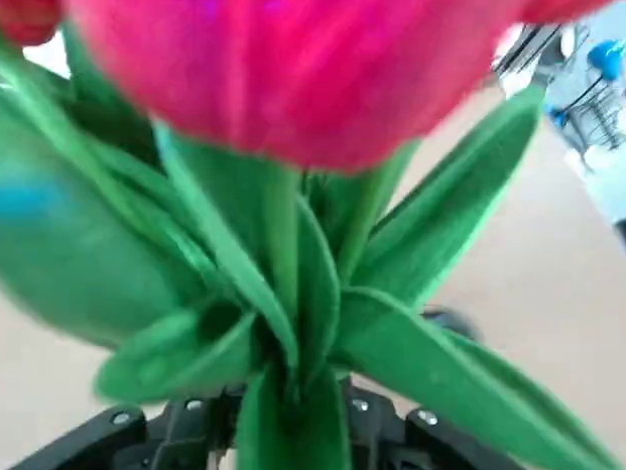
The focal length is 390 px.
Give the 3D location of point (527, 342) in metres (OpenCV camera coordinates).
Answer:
(0.367, 0.184, 0.659)

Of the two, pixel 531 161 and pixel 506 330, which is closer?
pixel 506 330

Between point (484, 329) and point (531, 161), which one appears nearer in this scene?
point (484, 329)

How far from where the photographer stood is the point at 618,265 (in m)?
0.71

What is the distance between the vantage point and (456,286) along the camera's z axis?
0.68 metres

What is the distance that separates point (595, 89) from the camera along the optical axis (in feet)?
5.96

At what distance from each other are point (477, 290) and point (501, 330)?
0.08 m

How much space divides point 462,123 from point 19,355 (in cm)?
86.3

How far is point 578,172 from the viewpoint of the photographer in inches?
29.73

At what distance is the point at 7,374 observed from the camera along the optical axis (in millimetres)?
595

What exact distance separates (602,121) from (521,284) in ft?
5.55

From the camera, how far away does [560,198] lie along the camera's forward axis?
2.414 ft

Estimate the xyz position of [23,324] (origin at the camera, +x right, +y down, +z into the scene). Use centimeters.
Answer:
(-45.9, 14.2, 61.5)

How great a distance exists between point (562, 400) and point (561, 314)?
0.471 ft

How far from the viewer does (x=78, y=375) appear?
60.0 centimetres

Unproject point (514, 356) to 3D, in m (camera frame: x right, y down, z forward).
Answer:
(0.341, 0.206, 0.651)

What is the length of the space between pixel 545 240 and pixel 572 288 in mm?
96

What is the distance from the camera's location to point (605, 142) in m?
1.83

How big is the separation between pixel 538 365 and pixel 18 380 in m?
0.83

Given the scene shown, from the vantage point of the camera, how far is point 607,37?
1720mm
